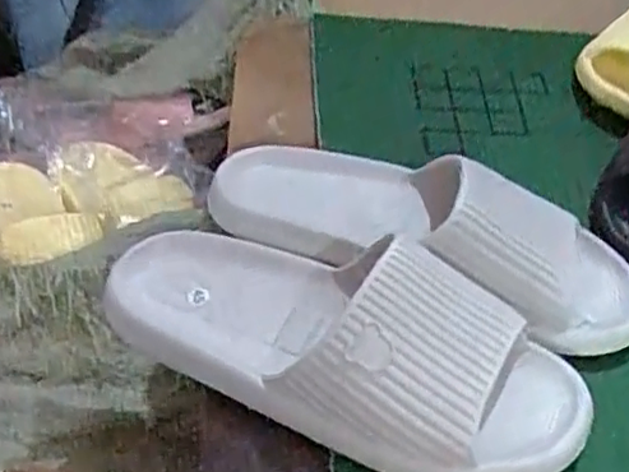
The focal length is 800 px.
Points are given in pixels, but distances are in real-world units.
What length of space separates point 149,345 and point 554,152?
1.352 feet

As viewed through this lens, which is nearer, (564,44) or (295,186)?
(295,186)

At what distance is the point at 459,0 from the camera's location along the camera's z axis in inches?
38.44

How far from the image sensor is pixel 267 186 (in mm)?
564

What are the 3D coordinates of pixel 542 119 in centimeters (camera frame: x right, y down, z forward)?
(19.6, -10.0, 68.6)

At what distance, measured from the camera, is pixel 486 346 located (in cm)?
41.9

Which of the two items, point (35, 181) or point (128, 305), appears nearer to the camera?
point (128, 305)

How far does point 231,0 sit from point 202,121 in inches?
5.22

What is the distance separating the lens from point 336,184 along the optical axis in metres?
0.557

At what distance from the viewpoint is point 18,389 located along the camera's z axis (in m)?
0.555

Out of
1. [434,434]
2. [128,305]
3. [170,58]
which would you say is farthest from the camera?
[170,58]

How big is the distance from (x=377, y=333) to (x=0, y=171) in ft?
1.645

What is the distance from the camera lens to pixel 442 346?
414 mm

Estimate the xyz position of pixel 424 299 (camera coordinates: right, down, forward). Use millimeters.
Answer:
(58, 33, 422)

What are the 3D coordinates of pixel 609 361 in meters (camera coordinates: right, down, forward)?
(0.180, 0.077, 0.478)

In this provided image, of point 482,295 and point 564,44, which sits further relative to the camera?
point 564,44

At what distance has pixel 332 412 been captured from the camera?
41.3cm

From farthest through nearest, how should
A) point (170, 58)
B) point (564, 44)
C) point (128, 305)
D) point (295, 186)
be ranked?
point (170, 58), point (564, 44), point (295, 186), point (128, 305)

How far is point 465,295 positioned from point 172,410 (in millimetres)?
245

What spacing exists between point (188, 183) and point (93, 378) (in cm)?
23.6

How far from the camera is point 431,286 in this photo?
42.7 cm

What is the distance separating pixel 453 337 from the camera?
41.8cm

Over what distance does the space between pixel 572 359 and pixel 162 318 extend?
24.4 cm
